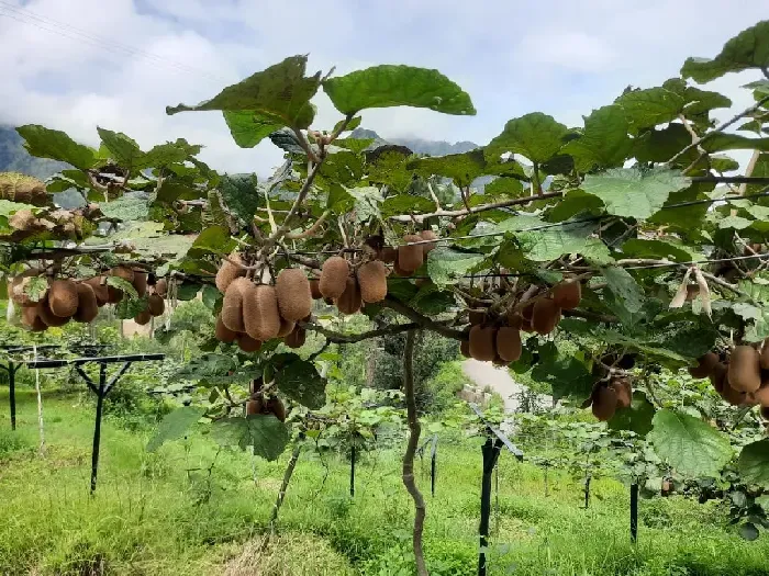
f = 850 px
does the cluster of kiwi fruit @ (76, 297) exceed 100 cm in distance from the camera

Yes

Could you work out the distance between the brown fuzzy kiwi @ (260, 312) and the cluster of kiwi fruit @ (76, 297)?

39.7 cm

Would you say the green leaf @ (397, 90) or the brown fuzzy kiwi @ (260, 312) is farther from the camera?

The brown fuzzy kiwi

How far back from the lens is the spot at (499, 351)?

137.3 cm

